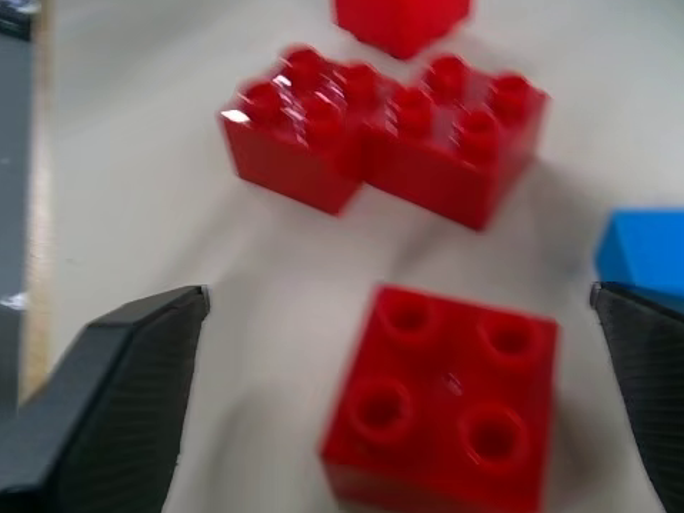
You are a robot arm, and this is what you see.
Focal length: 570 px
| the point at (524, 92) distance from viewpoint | 13 cm |
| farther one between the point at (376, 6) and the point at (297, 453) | the point at (376, 6) |
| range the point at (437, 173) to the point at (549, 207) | 3 cm |
